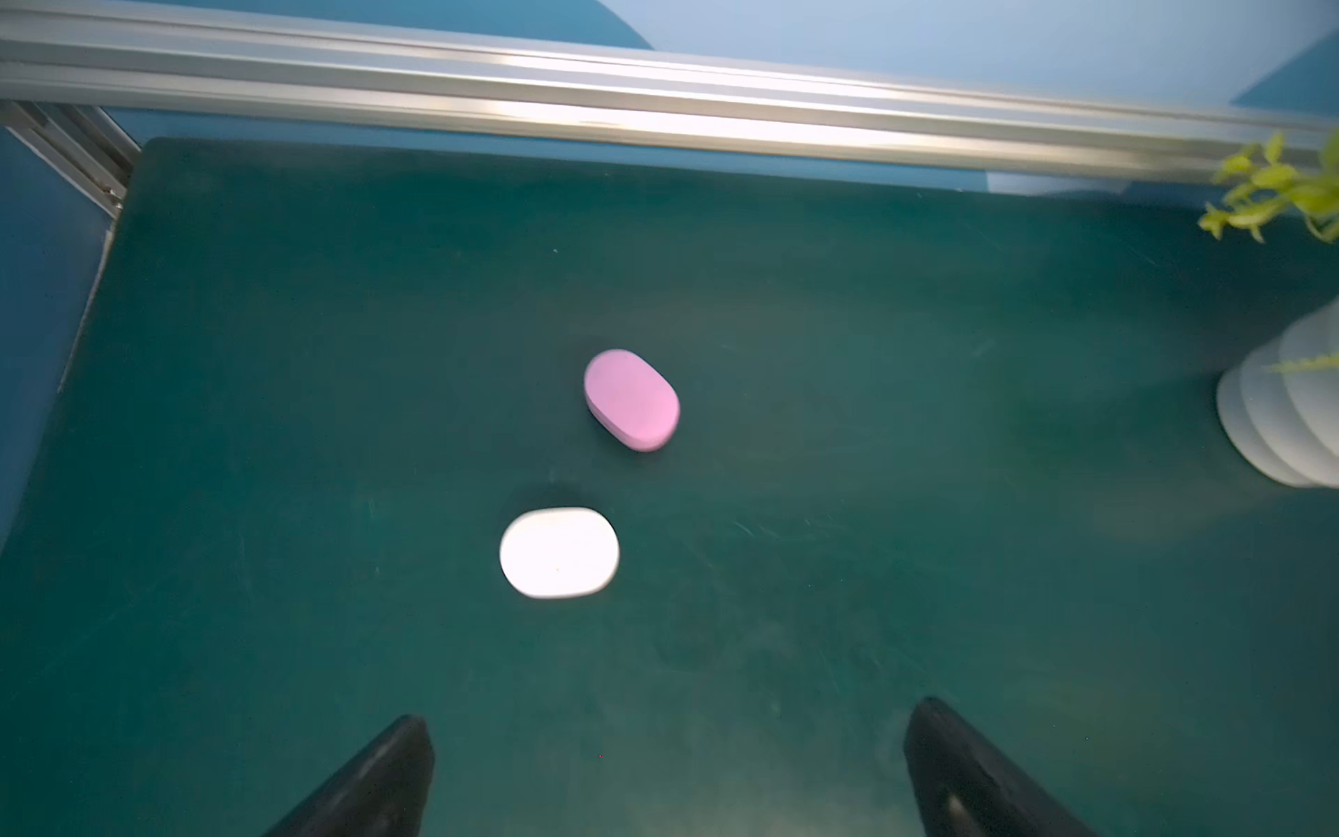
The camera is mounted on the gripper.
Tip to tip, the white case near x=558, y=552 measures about 6.1 centimetres.
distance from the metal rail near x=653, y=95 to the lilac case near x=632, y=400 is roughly 16.7 centimetres
